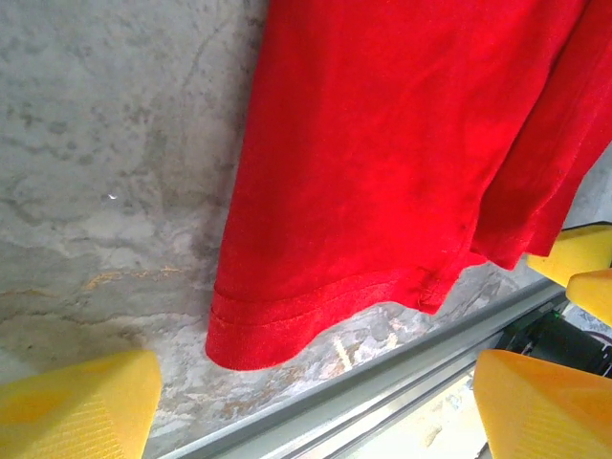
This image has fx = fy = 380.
Report the depth value at the stitched hem at (316, 311). Measure in m. Tell me briefly.
Answer: Approximately 0.112 metres.
Seen from the camera, which is farther off, point (448, 111) or point (438, 338)? Answer in a sentence.
Answer: Point (438, 338) sits farther back.
Find out if point (379, 37) is farther than 0.12 metres from the camera
Write 1 for yes and 0 for no.
Answer: 0
How far does point (578, 442) lie from the point of view of this shot? Measure in m. Answer in a sentence.
Answer: It's about 0.059 metres away.
Is point (18, 369) more than 0.2 metres from where the picture was taken? Write 1 for yes and 0 for no.
Answer: 0
How far is point (291, 37) from where the picture was taken? Measure in m. Tell me briefly.
Answer: Somewhere near 0.073 metres.
depth of point (174, 300)
Measure in m. Tell me briefly.
Answer: Roughly 0.092 metres.
